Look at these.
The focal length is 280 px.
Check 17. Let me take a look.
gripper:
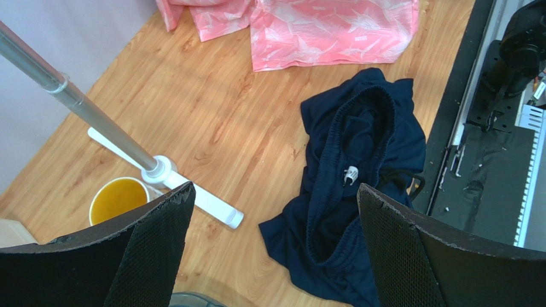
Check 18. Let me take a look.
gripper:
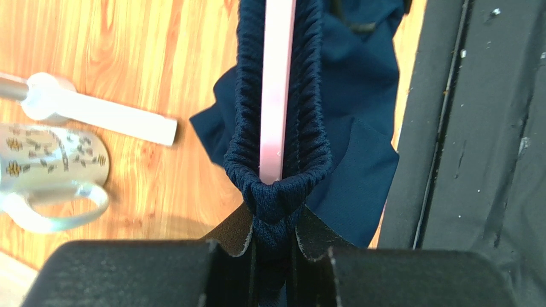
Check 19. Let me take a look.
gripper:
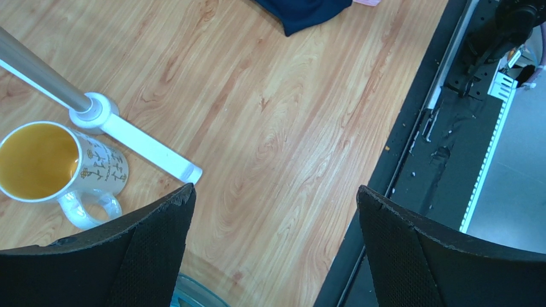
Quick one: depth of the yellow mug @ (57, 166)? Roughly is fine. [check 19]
Approximately 0.35 m
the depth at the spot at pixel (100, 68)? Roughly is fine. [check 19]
Approximately 0.43 m
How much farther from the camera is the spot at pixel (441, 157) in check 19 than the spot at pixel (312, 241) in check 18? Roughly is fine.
0.37 m
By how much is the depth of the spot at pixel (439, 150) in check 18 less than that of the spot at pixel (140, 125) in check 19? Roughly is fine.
0.16 m
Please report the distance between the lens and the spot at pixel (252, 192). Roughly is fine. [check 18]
Approximately 0.09 m
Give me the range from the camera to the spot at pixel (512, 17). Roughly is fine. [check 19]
Approximately 0.38 m
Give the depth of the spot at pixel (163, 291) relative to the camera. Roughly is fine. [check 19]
Approximately 0.11 m
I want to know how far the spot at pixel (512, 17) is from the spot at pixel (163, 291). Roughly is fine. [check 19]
Approximately 0.52 m
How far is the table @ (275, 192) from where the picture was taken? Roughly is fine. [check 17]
Approximately 0.48 m
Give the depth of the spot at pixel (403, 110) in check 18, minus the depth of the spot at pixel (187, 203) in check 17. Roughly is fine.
0.13 m
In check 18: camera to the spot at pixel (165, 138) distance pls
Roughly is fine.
Approximately 0.30 m
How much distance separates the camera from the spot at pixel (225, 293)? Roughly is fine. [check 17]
Approximately 0.43 m
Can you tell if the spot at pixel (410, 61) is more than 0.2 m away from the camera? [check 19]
Yes
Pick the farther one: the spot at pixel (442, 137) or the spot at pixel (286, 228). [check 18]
The spot at pixel (442, 137)
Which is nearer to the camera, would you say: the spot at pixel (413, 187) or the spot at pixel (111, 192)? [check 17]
The spot at pixel (111, 192)
